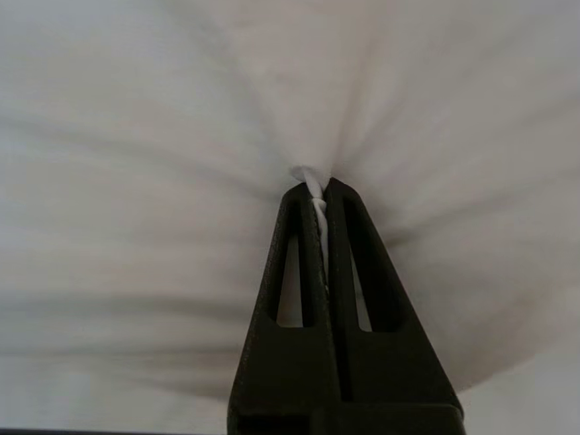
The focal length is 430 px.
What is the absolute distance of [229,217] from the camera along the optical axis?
0.162m

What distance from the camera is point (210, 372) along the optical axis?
6.24 inches

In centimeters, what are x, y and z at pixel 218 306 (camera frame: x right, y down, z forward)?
(-2.7, 3.3, 15.9)

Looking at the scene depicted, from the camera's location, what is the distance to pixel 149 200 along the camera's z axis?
163 mm

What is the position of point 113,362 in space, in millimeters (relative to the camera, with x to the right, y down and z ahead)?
(-66, 54, 160)

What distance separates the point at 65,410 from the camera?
0.159 metres

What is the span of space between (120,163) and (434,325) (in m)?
0.133

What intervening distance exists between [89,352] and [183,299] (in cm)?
4.0

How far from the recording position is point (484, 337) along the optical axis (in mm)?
164

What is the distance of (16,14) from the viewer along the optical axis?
150 millimetres

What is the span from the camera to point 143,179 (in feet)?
0.533

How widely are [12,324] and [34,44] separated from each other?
0.103 m

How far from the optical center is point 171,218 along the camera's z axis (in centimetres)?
16.3

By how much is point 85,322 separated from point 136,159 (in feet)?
0.210

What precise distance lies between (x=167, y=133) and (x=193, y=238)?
4.0 cm

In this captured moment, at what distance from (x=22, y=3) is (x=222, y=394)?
0.156 metres

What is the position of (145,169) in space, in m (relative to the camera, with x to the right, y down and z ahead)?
(-0.054, -0.018, 0.161)

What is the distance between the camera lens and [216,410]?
0.525ft
